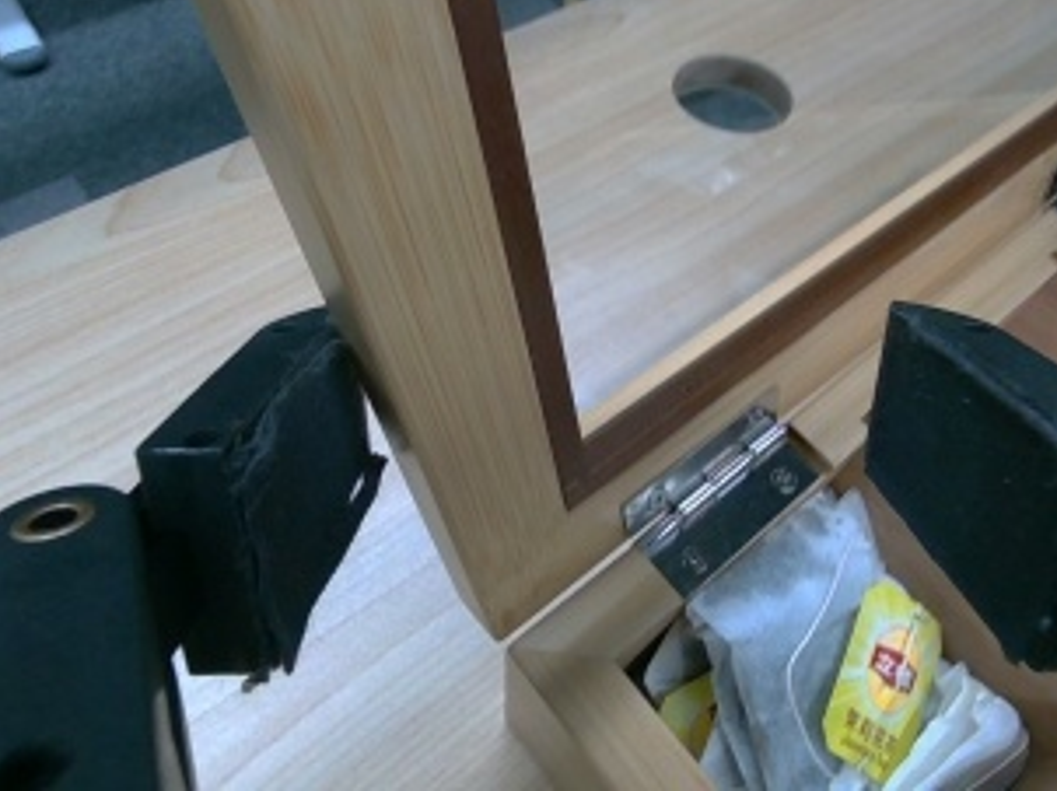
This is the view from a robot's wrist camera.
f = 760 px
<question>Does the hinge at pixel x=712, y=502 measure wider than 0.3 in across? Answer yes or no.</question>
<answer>Yes</answer>
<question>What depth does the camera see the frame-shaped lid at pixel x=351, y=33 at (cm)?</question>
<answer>5.9 cm</answer>
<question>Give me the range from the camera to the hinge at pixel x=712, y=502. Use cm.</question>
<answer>13.4 cm</answer>
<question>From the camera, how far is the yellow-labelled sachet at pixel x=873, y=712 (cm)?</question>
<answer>13.6 cm</answer>
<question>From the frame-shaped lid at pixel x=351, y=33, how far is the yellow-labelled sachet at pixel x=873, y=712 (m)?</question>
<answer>0.138 m</answer>
